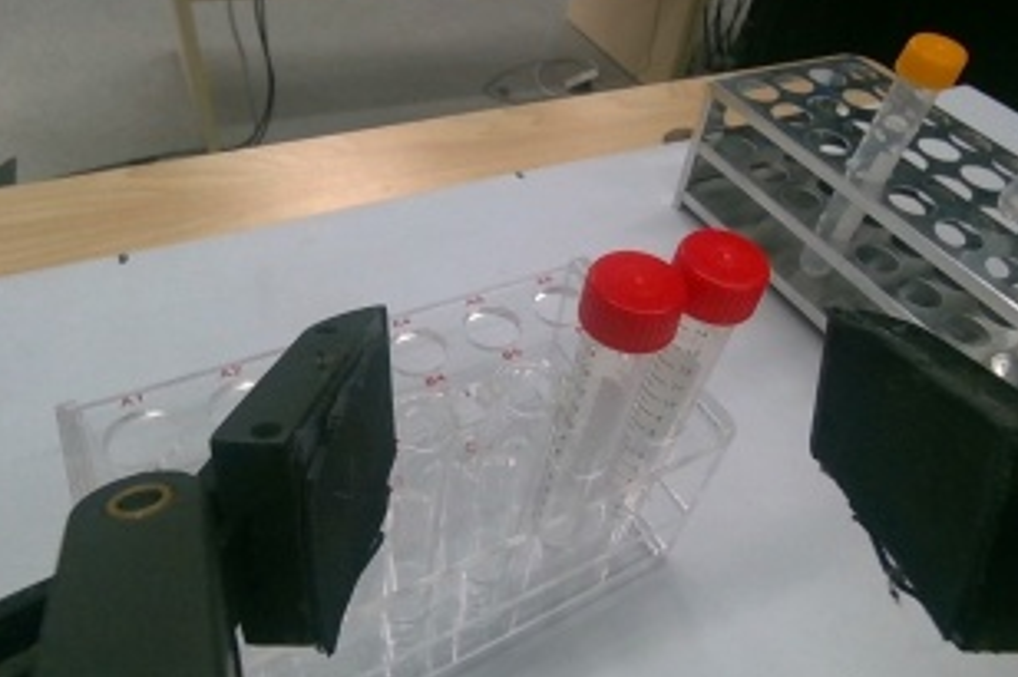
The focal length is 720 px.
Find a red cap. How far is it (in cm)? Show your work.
Position in the image: (632, 298)
Endpoints: (587, 289), (679, 315)
Apparent size = sqrt((679 - 587)^2 + (315 - 289)^2) = 96 px
Real size ≈ 1.9 cm
Distance = focal length * real size / apparent size = 720 * 1.9 / 96 = 14.2 cm
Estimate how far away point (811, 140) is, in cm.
31.7
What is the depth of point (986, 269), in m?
0.258
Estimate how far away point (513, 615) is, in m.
0.222
